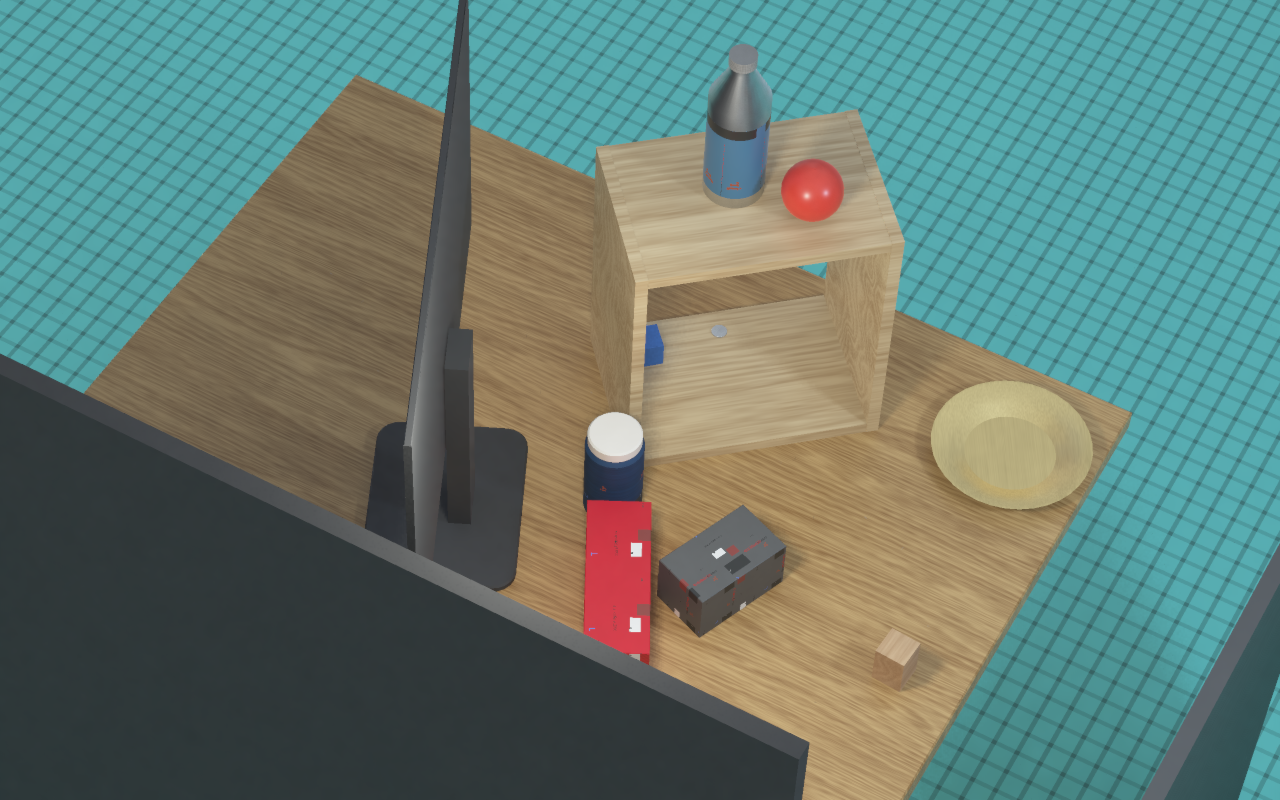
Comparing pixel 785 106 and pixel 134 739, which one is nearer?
pixel 134 739

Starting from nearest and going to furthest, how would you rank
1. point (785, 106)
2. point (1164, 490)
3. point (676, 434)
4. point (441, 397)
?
point (441, 397) → point (676, 434) → point (1164, 490) → point (785, 106)

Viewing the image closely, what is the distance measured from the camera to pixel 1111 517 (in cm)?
449.9

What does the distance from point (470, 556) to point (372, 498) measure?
0.134 metres

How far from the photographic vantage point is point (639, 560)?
139.07 inches

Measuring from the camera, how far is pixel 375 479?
366.4 cm

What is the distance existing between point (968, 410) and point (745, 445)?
0.853 ft

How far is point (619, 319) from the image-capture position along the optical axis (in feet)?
11.750

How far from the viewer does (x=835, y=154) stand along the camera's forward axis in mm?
3562

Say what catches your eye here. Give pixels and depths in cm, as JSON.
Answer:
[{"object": "bottle", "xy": [737, 132], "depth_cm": 341.7}, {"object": "ball", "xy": [812, 190], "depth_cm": 345.1}]

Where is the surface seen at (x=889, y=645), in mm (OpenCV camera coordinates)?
(264, 260, 3500)

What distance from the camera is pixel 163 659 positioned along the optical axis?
3294mm

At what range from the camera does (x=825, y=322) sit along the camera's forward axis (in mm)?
3820

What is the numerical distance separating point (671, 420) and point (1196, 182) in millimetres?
1445

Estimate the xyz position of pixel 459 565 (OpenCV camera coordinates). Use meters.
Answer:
(-0.196, 0.180, 3.596)

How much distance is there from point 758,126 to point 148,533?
77.4 cm

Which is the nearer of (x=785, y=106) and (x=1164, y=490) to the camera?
(x=1164, y=490)

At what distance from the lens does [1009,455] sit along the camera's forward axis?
3720mm
